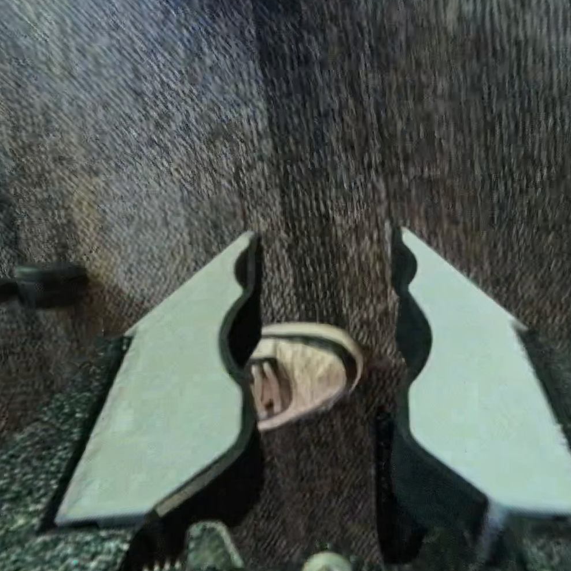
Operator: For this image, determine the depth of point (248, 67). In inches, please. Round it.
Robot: 20 inches
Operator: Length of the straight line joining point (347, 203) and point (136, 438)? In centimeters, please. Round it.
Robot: 46 centimeters
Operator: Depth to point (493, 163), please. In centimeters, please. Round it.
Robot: 47 centimeters
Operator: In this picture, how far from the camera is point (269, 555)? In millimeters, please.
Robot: 600 millimeters
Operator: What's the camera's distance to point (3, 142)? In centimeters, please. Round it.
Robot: 56 centimeters
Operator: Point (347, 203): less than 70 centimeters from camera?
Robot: yep
